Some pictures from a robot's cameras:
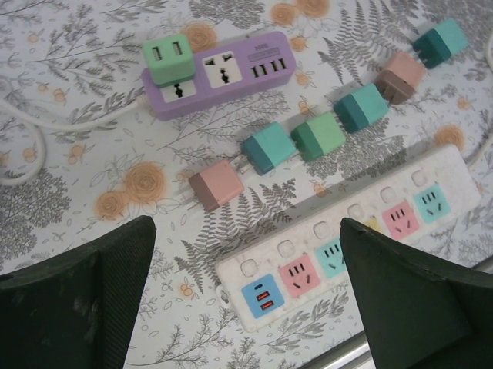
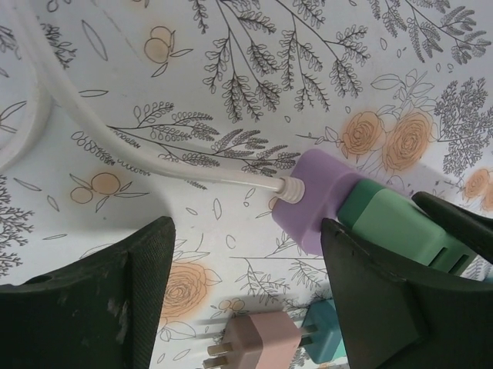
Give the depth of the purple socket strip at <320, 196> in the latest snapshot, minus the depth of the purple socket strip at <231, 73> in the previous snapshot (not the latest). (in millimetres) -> -162 millimetres
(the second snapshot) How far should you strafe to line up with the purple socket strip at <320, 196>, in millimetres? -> 36 millimetres to the right
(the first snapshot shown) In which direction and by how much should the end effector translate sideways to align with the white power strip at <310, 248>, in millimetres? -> 66 millimetres to the right
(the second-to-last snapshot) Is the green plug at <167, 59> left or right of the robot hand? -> left
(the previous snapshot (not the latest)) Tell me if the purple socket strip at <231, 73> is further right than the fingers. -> no
